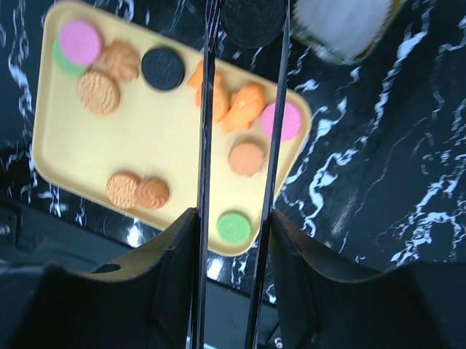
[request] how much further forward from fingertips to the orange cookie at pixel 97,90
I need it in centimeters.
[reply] About 20 cm
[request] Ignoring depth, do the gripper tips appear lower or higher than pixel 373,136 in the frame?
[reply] Lower
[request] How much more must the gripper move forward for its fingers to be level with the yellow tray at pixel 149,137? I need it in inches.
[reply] About 7 in
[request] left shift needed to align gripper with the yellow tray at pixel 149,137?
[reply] Yes
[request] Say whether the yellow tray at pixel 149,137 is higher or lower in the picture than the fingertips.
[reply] Higher
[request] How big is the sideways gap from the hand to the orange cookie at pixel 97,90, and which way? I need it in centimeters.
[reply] 15 cm to the left
